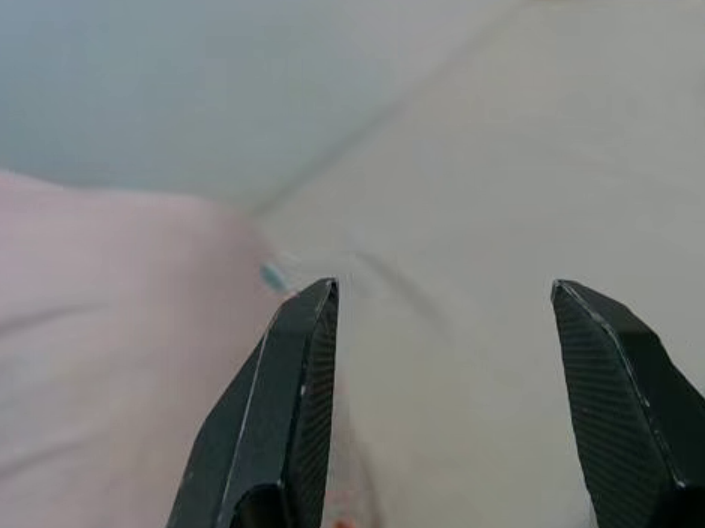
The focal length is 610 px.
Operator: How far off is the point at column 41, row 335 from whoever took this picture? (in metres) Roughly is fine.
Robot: About 0.25m from the camera.
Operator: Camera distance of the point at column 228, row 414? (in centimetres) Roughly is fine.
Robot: 8cm or so.
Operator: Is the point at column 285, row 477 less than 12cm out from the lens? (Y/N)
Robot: Y
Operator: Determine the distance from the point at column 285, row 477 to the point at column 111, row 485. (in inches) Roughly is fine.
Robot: ~7in
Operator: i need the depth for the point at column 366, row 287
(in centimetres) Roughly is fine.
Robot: Depth: 77cm.
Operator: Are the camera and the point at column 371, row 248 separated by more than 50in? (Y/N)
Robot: N
